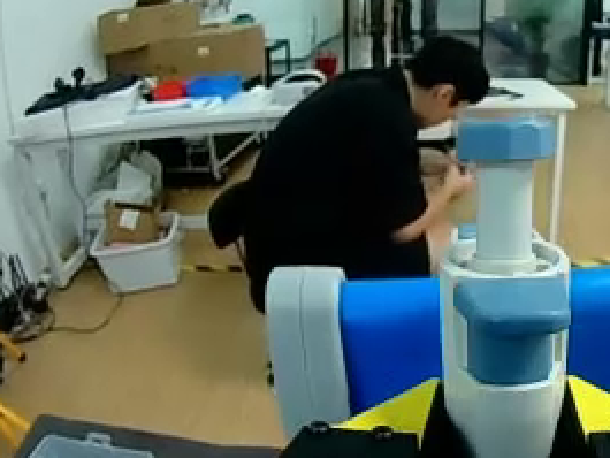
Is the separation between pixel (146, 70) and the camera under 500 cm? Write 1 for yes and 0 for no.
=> 1
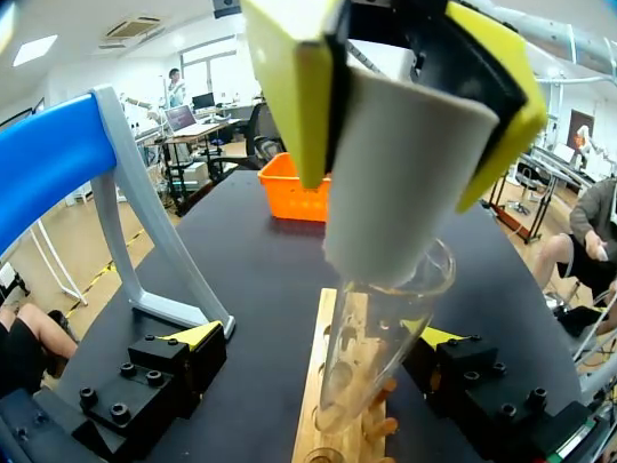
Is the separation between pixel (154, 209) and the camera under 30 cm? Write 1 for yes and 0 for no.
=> 1
